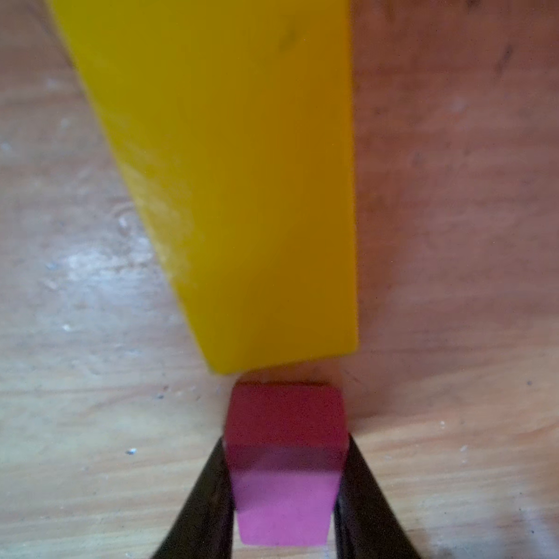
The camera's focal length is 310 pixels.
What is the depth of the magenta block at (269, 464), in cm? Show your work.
Real size ≈ 2.9 cm
Edge pixels: (228, 464), (343, 464)
Apparent size = 343 - 228 = 115 px
Depth = focal length * real size / apparent size = 310 * 2.9 / 115 = 7.8 cm
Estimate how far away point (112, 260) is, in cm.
6.1
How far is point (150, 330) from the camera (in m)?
0.072
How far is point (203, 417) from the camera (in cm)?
9.1
